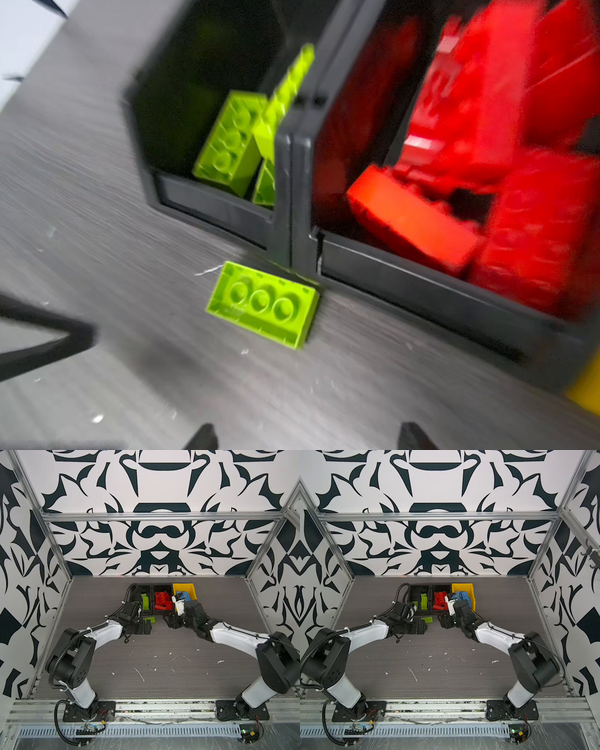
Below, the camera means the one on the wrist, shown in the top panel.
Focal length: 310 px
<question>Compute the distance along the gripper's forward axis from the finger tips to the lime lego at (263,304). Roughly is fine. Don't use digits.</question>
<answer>Nine centimetres</answer>
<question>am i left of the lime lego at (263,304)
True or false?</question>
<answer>False</answer>
